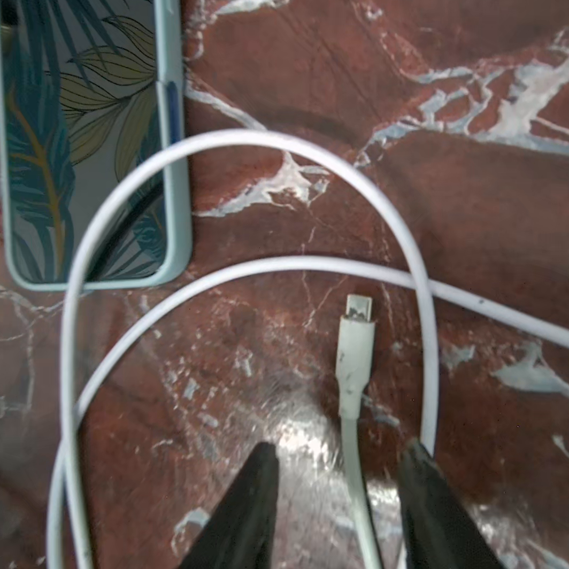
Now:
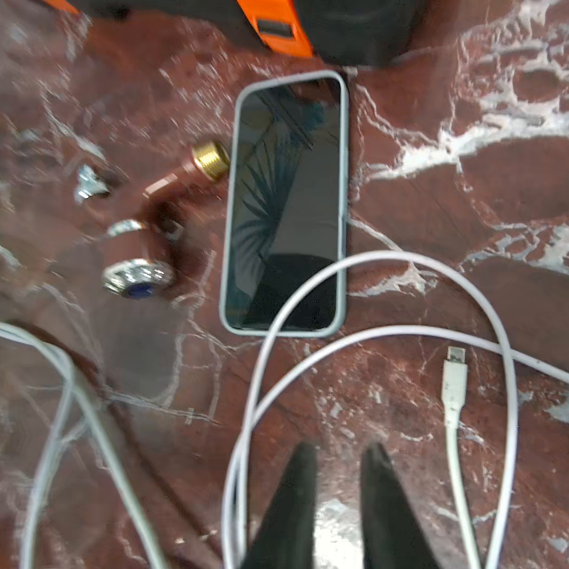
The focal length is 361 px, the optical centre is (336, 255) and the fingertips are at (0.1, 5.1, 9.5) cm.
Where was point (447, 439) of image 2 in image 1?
[342, 433]
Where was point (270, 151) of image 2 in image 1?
out of view
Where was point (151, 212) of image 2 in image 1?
out of view
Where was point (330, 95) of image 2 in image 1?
out of view
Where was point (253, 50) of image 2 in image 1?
out of view
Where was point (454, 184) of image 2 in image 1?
[352, 8]
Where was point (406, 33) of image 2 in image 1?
out of view
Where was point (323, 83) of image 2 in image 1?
out of view
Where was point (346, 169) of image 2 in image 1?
out of view
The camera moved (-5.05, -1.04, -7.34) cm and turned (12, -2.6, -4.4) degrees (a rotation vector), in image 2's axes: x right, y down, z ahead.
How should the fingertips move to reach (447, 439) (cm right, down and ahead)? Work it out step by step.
Same point in image 1: (342, 433)
Lens distortion: small
With the camera's turn undone = (342, 433) rotated by (-12, 2.6, 4.4) degrees = (342, 540)
Shift in x = 342 - 447 = -105 px
Pixels from centre = 342 - 336 = 6 px
Depth = (focal length * move right - pixels from centre * move ahead) / shift = (361 * (-5.05) - 6 * (-7.34)) / (-105) = (-1823.05 - (-44.04)) / (-105) = -1779.01 / (-105) = 16.9 cm
Right of the camera ~ 5.2 cm
Down from the camera ~ 8.1 cm
From the fingertips = (right, down, depth) - fingertips = (5.2, 8.1, 16.9) - (0.1, 5.1, 9.5) = (5.1, 3.0, 7.4) cm
Between the fingers? no
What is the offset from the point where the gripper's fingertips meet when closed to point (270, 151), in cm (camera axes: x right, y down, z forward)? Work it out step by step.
Same point in image 1: out of view, so can't triangulate
Depth by eye ~ 22.6 cm
Right of the camera ~ -4.1 cm
Down from the camera ~ -6.1 cm
From the fingertips = (right, down, depth) - fingertips = (-4.1, -6.1, 22.6) - (0.1, 5.1, 9.5) = (-4.2, -11.2, 13.1) cm
Between the fingers? no
